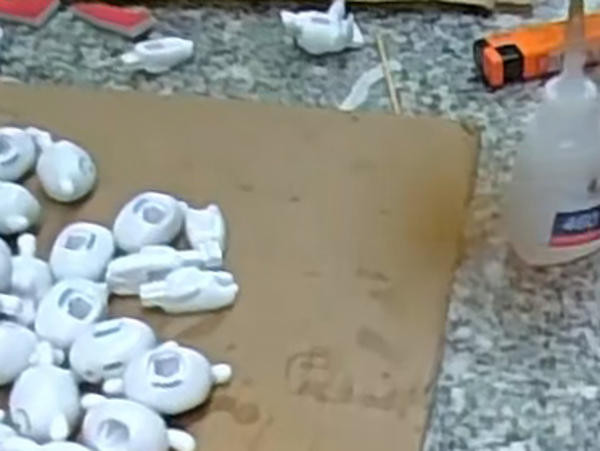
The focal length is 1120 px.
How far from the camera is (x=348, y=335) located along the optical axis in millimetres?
334

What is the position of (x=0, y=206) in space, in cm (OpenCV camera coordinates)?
(-9.6, -0.6, 36.7)

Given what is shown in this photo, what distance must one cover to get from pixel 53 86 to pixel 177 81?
5.0 centimetres

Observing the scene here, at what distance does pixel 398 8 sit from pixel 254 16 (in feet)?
0.200

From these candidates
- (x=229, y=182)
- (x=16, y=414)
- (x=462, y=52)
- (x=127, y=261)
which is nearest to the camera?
(x=16, y=414)

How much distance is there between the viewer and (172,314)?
347mm

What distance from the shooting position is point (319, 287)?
1.152 feet

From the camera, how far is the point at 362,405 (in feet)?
1.039

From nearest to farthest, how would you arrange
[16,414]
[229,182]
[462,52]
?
[16,414] < [229,182] < [462,52]

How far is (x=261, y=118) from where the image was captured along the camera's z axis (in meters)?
0.419

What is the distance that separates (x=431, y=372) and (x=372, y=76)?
0.151m

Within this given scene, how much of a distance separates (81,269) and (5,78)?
0.457 ft

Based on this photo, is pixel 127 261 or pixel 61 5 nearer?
pixel 127 261

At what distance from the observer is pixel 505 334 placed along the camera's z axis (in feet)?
1.107

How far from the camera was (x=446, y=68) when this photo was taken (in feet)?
1.438

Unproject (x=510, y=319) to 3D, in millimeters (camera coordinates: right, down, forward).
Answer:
(65, 29, 341)

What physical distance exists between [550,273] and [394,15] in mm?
158

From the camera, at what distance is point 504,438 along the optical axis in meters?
0.310

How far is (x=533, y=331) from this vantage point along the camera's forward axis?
0.338 m

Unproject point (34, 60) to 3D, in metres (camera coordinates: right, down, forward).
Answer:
(-0.109, -0.068, 0.465)

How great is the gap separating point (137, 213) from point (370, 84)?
0.119 meters

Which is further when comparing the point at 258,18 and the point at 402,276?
the point at 258,18

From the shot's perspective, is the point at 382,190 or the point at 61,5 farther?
the point at 61,5
